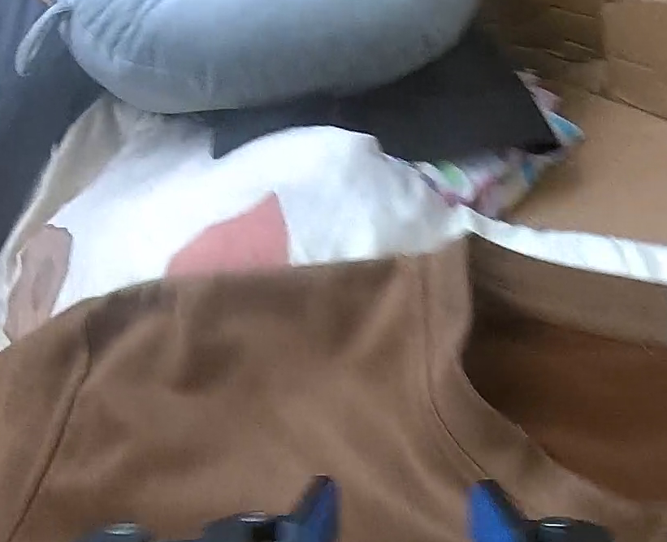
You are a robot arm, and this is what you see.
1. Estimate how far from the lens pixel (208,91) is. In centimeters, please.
Estimated at 32.5 centimetres.
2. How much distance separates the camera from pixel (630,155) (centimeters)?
Around 34.1 centimetres.
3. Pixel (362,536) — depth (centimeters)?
The depth is 20.0 centimetres.
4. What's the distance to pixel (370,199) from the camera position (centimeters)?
Its depth is about 28.3 centimetres.
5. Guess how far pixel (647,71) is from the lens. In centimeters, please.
Somewhere near 34.4 centimetres.
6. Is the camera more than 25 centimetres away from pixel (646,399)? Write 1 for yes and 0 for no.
0
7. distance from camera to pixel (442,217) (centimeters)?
It's roughly 29.4 centimetres from the lens.
